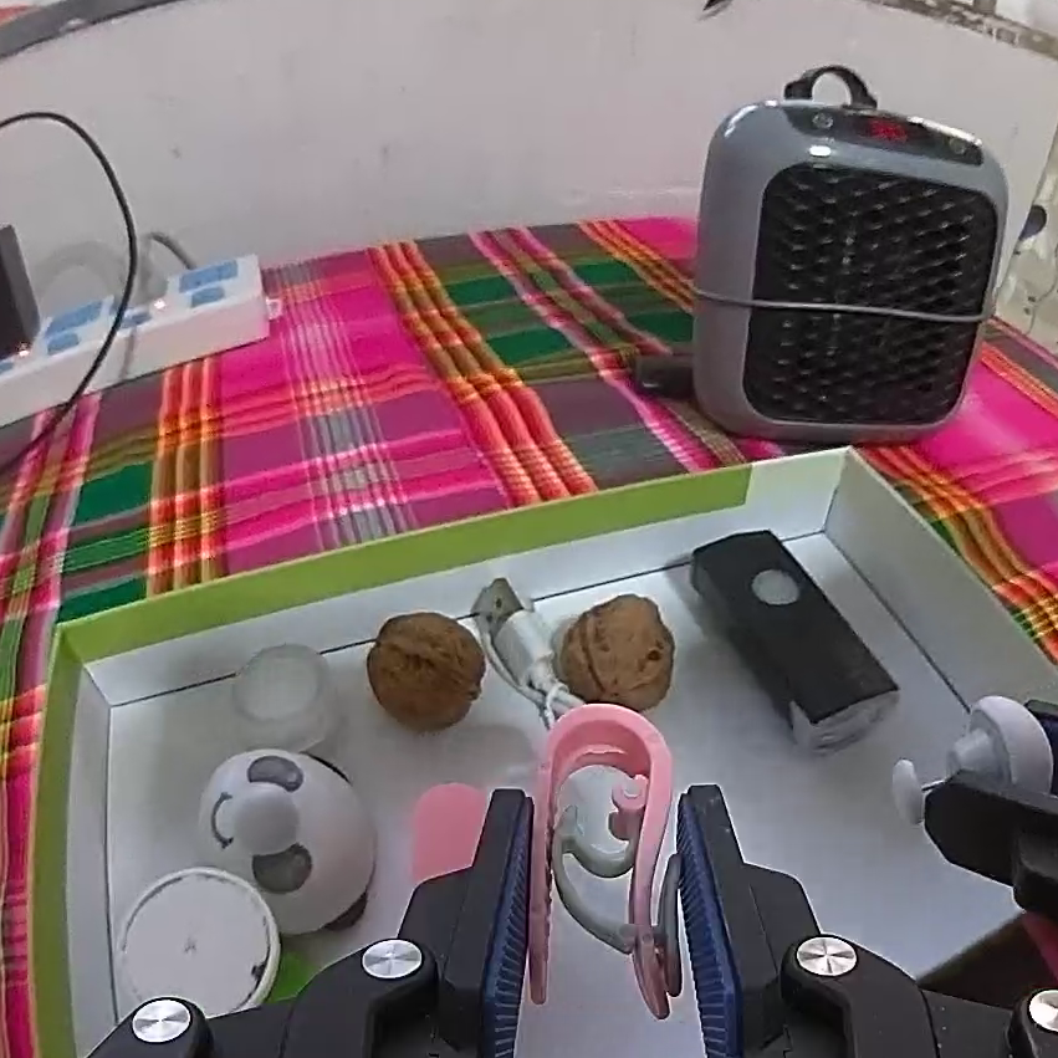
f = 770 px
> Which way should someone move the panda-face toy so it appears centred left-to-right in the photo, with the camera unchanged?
right
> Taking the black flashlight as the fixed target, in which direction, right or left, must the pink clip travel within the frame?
right
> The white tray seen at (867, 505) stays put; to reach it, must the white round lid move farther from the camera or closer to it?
farther
